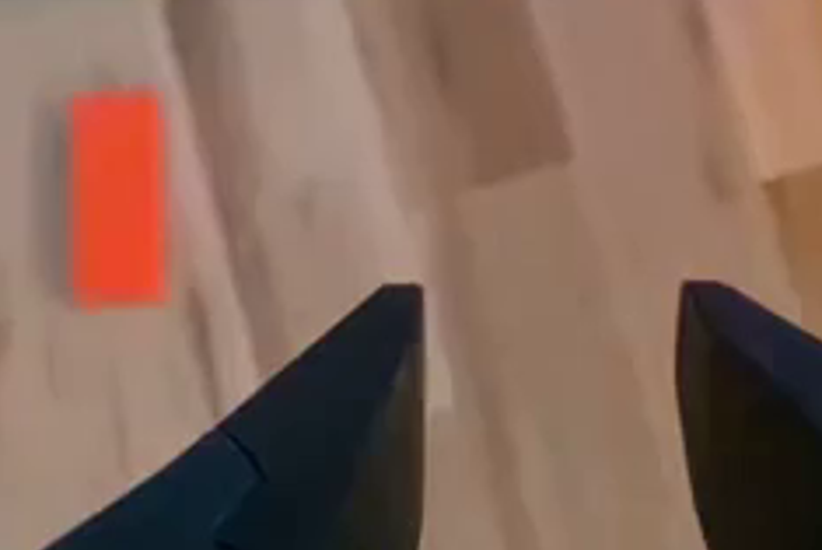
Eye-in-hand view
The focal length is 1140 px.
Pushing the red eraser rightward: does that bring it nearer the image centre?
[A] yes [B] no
[A]
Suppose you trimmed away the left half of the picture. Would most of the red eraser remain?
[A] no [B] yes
[A]
